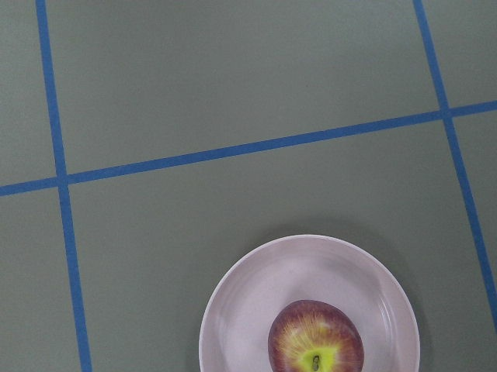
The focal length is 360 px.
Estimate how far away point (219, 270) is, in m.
0.357
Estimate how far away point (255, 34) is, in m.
0.386
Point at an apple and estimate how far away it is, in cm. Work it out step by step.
Pixel: (316, 339)
Endpoints: (269, 335), (359, 335)
Span in the image = 359 - 269 = 90 px
Actual span ≈ 7.3 cm
Distance = focal length * actual span / span in the image = 360 * 7.3 / 90 = 29.2 cm
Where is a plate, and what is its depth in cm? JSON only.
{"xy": [248, 310], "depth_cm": 34.7}
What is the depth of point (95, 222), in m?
0.359
